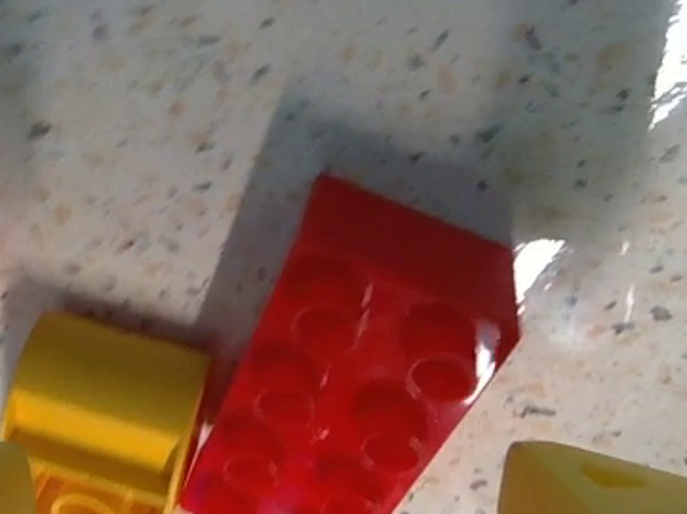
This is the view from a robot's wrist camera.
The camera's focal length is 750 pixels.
| L/R of the yellow brick at pixel (x=99, y=446) w.r.t. gripper | left |
| the red brick at pixel (x=356, y=375) relative to gripper (centimeters) | 1.3 right; 0.5 up; 1.3 forward |
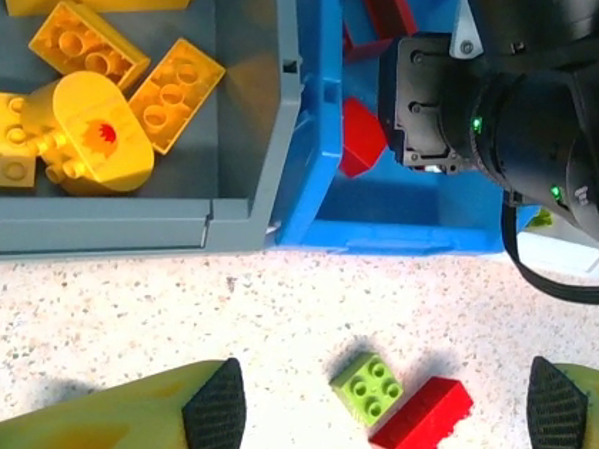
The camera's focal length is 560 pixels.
| L/R of the grey bin at pixel (x=267, y=32) w.r.t. gripper | left |
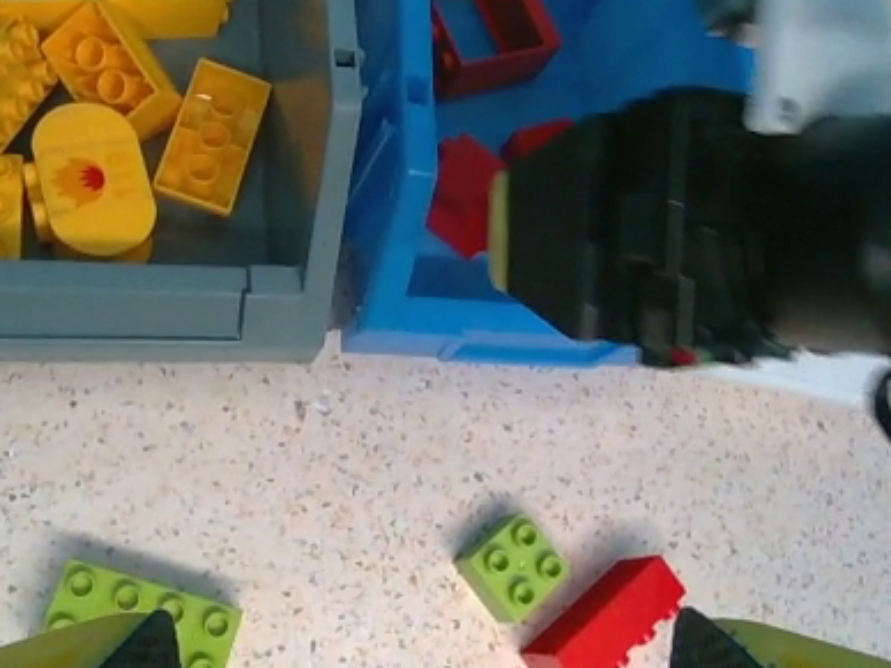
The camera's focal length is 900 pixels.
| L/R of the grey bin at pixel (x=81, y=307) w.r.t. gripper | left |
